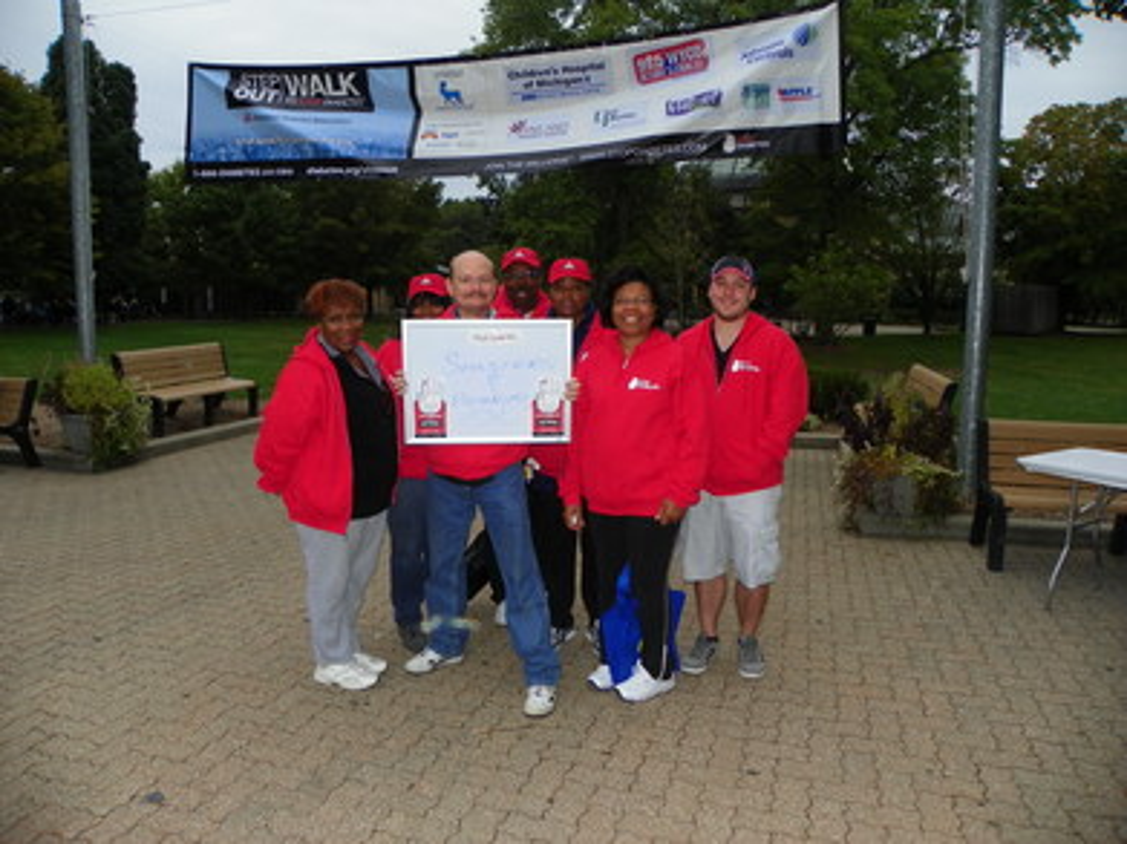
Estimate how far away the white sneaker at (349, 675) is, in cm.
345.3
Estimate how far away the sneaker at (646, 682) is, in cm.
339.0
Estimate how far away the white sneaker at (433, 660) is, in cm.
361.7
